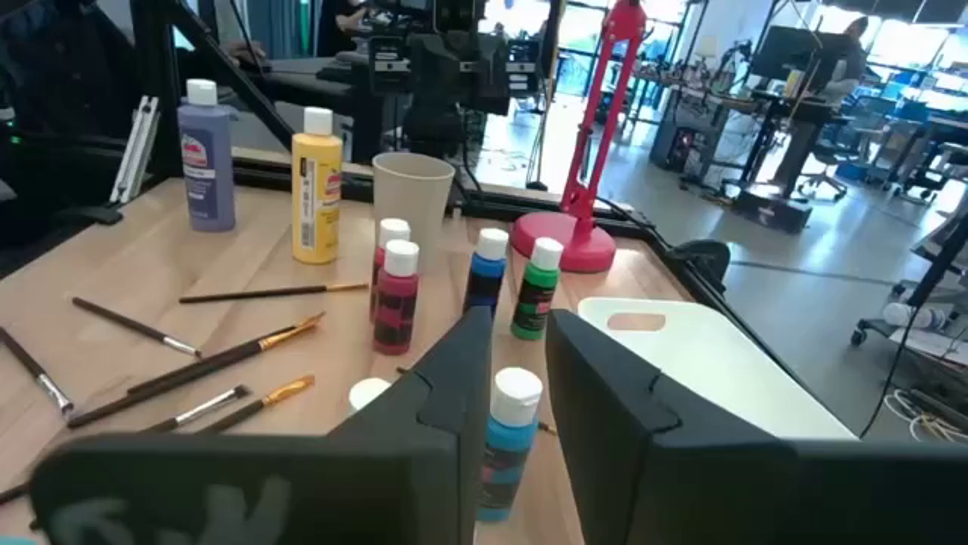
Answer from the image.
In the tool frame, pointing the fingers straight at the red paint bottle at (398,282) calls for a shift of 3.0 inches to the left and 3.5 inches down.
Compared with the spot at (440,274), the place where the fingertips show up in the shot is lower.
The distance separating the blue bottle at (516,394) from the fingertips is 6.3 inches.
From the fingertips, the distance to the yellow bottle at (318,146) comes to 17.0 inches.
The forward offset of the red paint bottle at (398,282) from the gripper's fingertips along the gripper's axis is 10.7 inches.
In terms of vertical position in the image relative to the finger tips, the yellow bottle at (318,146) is further up.
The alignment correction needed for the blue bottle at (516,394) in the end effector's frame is 0.3 inches to the right and 3.8 inches down.
